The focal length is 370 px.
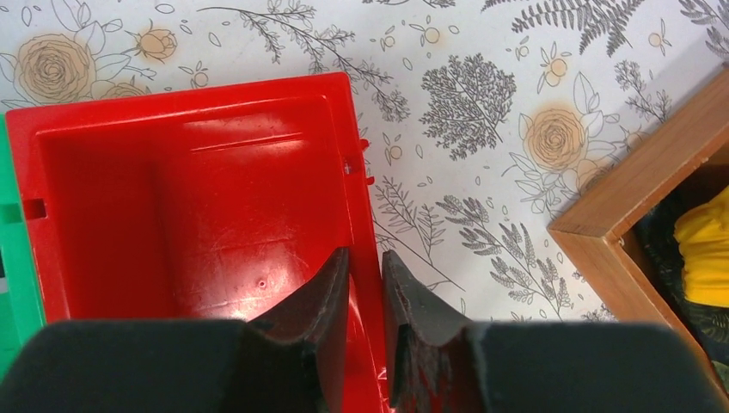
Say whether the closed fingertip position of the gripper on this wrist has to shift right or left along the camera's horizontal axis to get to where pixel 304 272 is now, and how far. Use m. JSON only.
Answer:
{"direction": "left", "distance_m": 0.034}

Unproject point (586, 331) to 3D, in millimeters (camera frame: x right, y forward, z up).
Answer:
(19, 33, -11)

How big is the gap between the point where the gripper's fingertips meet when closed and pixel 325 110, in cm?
6.2

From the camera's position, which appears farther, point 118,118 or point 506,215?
point 506,215

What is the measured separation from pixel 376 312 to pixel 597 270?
14.5 centimetres

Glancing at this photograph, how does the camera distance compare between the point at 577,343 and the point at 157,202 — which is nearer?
the point at 577,343

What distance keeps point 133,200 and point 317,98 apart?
3.94 inches

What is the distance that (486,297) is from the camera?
22.9cm

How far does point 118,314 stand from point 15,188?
0.198ft

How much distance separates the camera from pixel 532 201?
229 millimetres

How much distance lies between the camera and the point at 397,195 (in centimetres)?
22.1

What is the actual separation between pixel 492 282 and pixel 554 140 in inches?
3.77

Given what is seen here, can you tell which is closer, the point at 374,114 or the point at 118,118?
the point at 118,118

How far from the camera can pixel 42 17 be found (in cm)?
19.8

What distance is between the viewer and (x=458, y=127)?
223 millimetres

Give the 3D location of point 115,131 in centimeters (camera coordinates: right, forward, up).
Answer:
(-9.8, 14.2, 3.1)

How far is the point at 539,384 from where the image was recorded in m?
0.030

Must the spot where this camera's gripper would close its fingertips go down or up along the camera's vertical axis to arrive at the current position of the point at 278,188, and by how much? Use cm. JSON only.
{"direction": "up", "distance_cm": 3.1}

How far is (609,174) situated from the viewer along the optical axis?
22.9 cm

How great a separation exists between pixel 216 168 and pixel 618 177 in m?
0.231

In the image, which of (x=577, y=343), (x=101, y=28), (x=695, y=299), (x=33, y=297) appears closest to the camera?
(x=577, y=343)

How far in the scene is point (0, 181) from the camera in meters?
0.134

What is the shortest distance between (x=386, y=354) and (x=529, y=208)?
14.2cm

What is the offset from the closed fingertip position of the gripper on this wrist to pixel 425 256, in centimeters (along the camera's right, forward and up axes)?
(3.5, 7.5, -0.9)

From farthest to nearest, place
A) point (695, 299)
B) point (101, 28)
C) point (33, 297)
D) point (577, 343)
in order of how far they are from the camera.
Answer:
point (101, 28) → point (695, 299) → point (33, 297) → point (577, 343)

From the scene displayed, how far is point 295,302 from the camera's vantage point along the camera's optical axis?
3.53 inches

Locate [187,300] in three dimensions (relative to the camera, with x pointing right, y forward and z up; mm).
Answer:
(-95, 196, -47)
